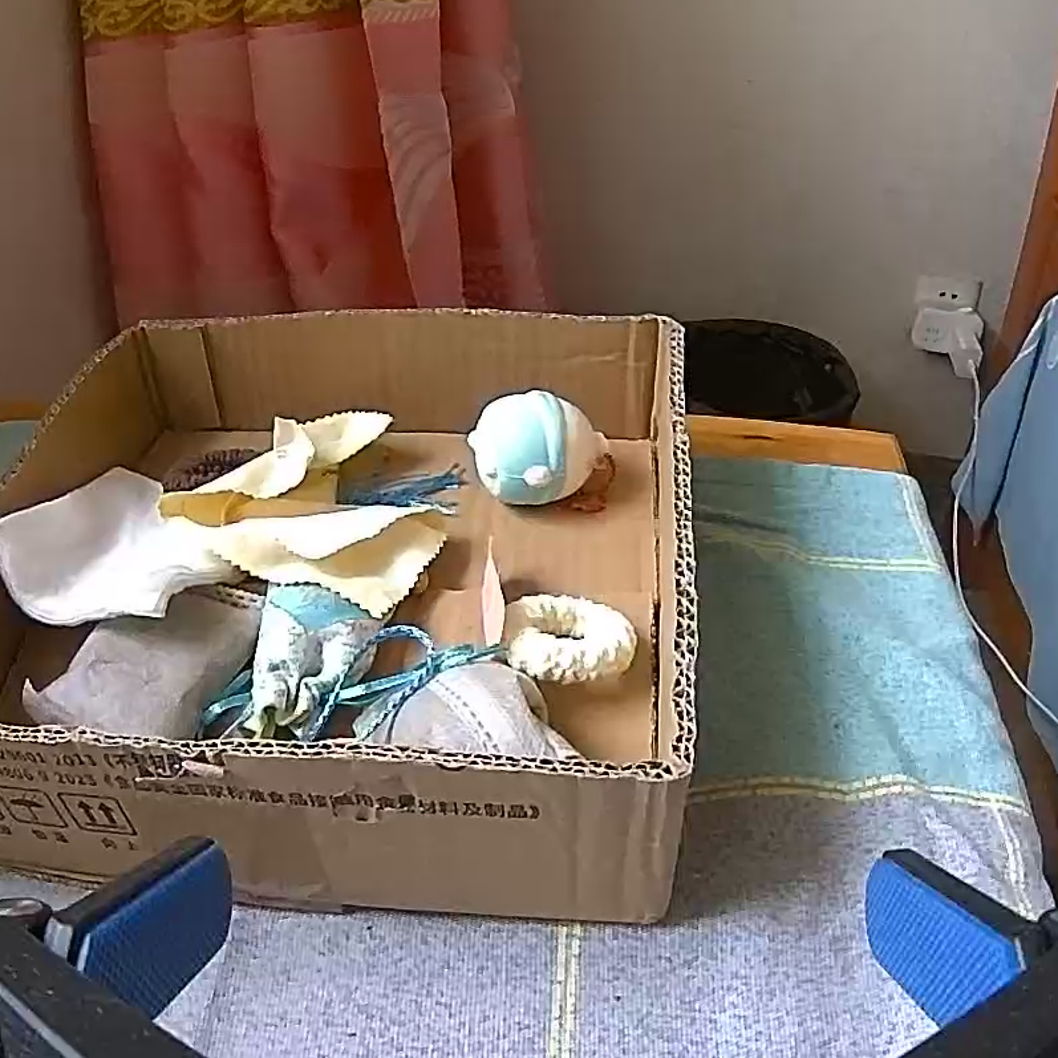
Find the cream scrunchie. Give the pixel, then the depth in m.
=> 571,637, 0.34 m
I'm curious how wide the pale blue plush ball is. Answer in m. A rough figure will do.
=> 0.05 m
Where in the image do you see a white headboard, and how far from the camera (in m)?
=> not found
